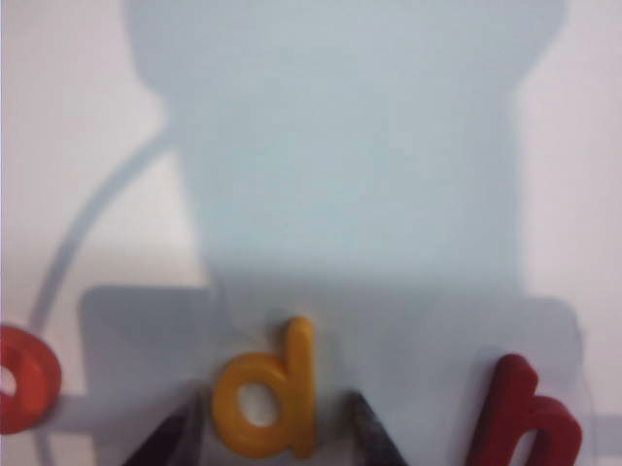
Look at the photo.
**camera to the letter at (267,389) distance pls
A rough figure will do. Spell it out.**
Ninety-nine millimetres

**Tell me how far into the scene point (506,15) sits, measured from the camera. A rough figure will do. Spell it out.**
Eighty-two millimetres

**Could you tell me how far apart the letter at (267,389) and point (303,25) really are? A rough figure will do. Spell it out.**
Seventy-seven millimetres

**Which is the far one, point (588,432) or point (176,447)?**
Point (588,432)

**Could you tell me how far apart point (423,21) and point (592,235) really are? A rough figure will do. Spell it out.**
Fifty-five millimetres

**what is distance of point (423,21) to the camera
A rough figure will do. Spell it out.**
Eighty-three millimetres

